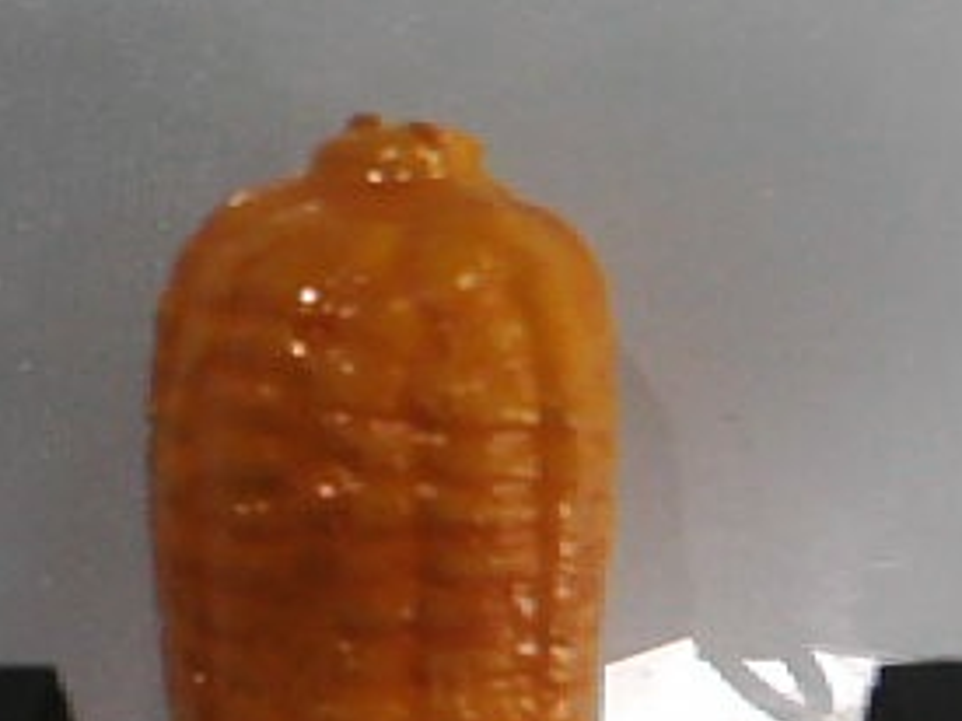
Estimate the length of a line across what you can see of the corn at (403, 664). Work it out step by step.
Physical size ≈ 3.5 cm
Opposite edges: (169, 664), (596, 664)
Apparent size = 596 - 169 = 427 px
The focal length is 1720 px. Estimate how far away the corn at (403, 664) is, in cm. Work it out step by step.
Depth = focal length × physical size / apparent size = 1720 × 3.5 / 427 = 14.1 cm
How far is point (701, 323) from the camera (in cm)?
18.5
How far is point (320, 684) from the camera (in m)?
0.13
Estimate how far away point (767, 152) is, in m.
0.18
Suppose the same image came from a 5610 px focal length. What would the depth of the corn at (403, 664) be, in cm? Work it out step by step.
Depth = focal length × physical size / apparent size = 5610 × 3.5 / 427 = 46.0 cm
